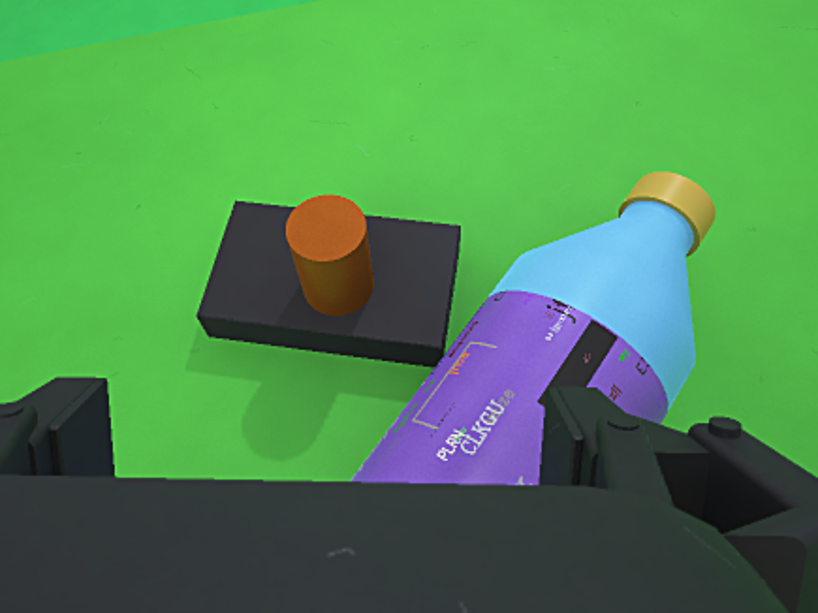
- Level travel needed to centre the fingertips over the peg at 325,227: 9.8 centimeters
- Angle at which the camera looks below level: 61 deg
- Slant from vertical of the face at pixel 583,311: 87 deg
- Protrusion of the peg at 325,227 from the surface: 3.7 centimeters
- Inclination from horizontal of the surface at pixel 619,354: 24 deg
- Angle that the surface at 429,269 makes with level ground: 0 deg
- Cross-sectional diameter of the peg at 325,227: 2.7 centimeters
